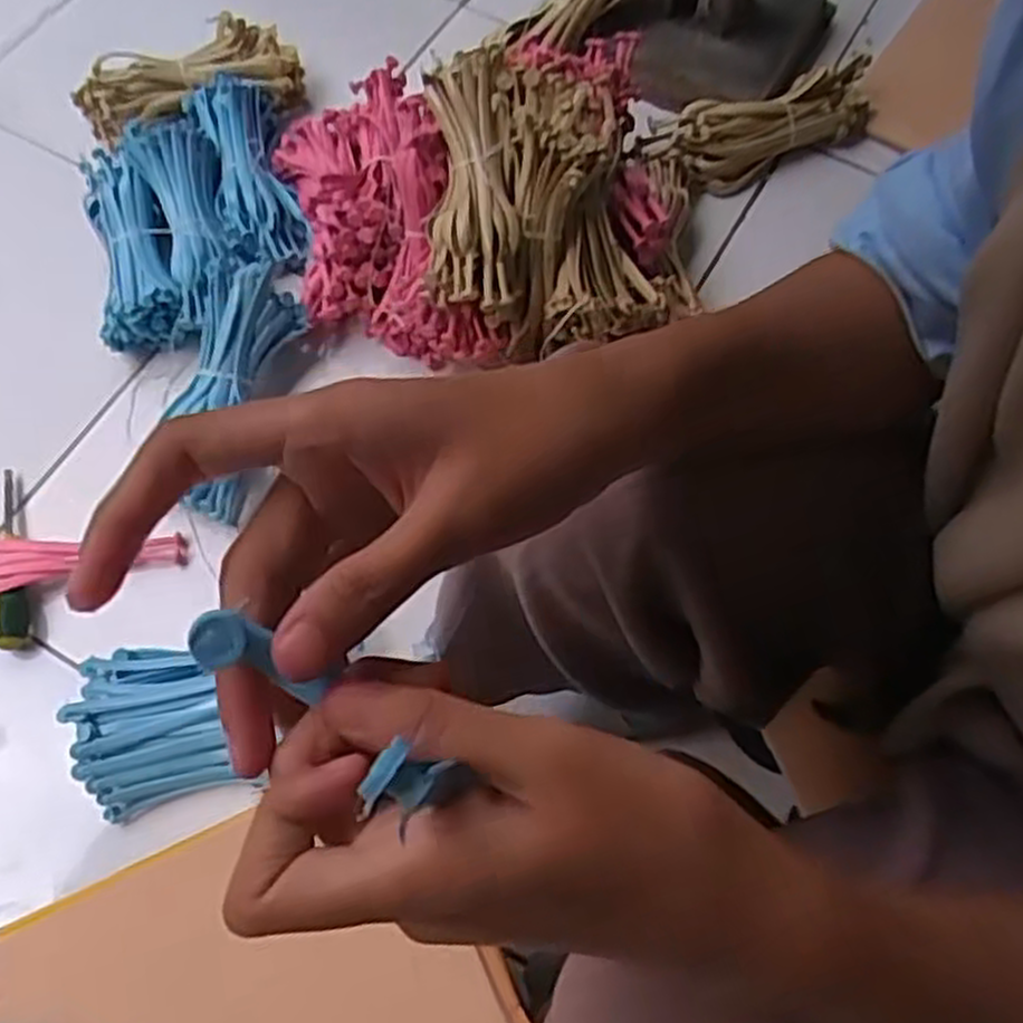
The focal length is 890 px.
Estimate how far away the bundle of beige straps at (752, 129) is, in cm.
88.3
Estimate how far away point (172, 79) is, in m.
0.874
